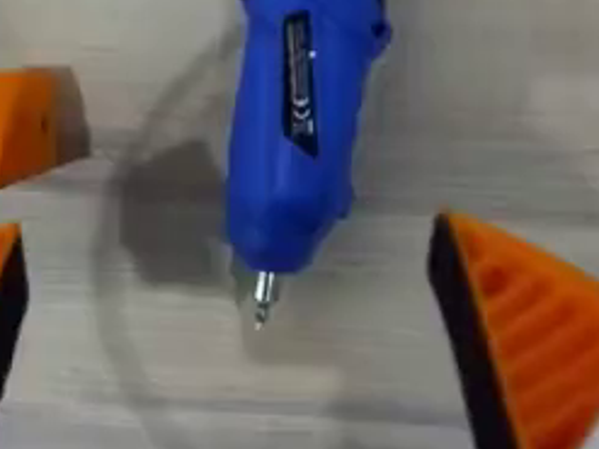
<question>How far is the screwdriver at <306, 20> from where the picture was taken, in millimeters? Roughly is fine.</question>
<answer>315 mm, roughly.</answer>
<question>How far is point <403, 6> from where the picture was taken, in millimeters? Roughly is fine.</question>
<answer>357 mm, roughly.</answer>
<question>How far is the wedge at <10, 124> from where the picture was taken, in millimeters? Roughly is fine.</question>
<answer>292 mm, roughly.</answer>
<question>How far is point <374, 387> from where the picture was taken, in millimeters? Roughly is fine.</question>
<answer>381 mm, roughly.</answer>
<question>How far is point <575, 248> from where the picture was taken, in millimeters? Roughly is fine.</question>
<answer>375 mm, roughly.</answer>
